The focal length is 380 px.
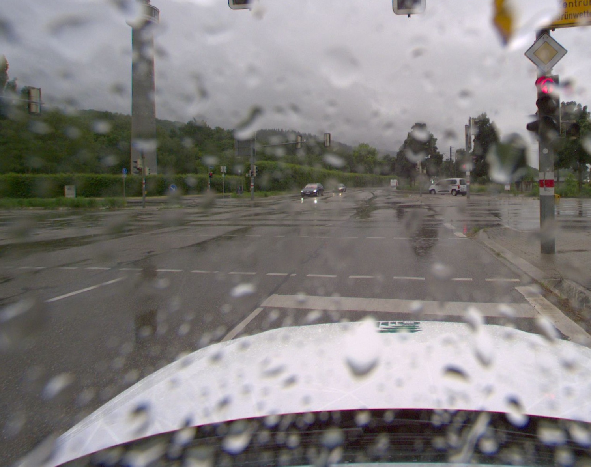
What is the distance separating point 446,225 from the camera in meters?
11.9

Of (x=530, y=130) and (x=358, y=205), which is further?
(x=358, y=205)

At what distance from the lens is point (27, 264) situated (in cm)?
910

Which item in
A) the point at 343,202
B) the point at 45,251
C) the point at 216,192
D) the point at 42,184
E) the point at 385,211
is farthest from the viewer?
the point at 216,192

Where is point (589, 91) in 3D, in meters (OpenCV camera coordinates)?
(5.63, -2.64, 6.05)

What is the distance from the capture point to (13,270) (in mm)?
8450

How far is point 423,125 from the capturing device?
49.8 metres

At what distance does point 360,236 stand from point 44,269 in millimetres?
6587

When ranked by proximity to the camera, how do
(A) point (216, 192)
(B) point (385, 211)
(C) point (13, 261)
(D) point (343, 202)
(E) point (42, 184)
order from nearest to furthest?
(C) point (13, 261) → (B) point (385, 211) → (D) point (343, 202) → (E) point (42, 184) → (A) point (216, 192)

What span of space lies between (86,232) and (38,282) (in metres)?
7.83

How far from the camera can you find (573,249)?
6.85 metres

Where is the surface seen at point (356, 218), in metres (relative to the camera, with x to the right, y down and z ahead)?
(2.55, -0.59, 15.38)

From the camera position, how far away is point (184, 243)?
1061 centimetres

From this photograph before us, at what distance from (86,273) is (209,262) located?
188cm

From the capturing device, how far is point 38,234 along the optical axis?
1478 cm

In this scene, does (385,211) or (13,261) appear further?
(385,211)

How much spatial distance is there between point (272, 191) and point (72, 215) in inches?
989

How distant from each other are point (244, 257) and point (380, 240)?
326cm

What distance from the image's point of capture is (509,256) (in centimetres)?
675

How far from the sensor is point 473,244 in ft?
26.6

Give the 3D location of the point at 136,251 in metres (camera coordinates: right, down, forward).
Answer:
(-3.40, 0.32, 9.85)

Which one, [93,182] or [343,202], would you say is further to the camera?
[93,182]

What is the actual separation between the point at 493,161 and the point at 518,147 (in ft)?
128
